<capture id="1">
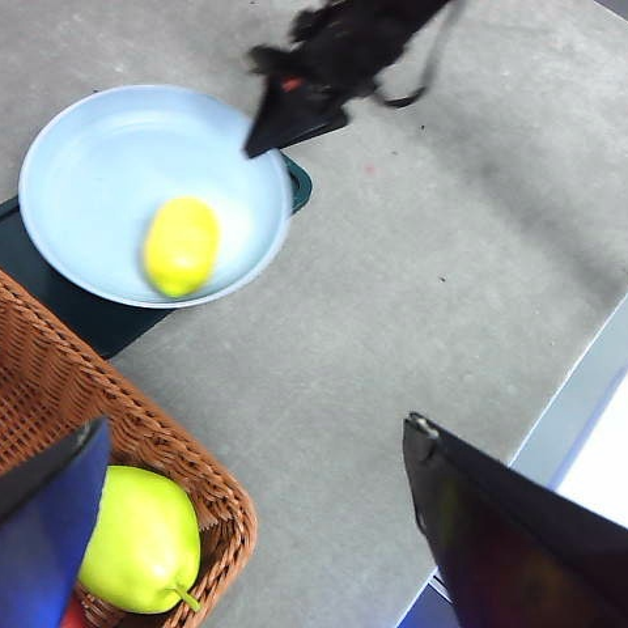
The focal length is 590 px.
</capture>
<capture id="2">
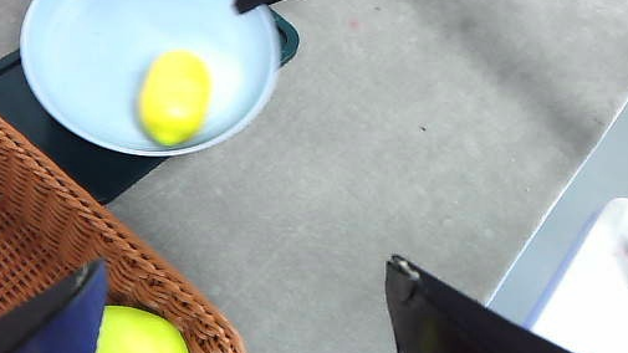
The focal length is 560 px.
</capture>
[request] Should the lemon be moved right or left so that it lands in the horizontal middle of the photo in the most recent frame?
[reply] right
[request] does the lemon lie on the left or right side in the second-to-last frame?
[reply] left
